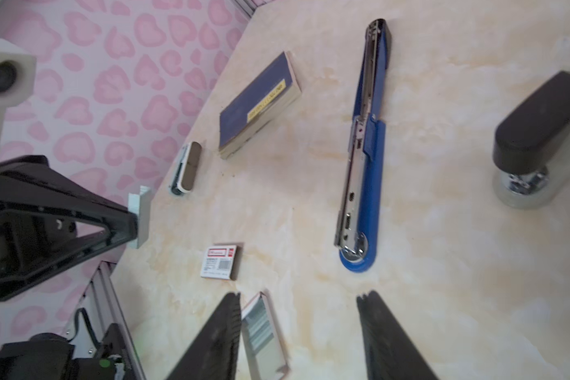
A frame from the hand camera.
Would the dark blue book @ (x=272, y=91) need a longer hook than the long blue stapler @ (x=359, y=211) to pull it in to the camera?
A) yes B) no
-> A
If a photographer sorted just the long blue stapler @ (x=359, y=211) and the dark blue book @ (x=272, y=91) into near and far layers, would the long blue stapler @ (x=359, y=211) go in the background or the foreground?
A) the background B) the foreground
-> B
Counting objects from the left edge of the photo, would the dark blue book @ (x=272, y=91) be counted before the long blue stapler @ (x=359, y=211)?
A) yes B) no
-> A
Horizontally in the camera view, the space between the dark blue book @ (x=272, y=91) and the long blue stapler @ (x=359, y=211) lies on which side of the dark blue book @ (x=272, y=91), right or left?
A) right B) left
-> A
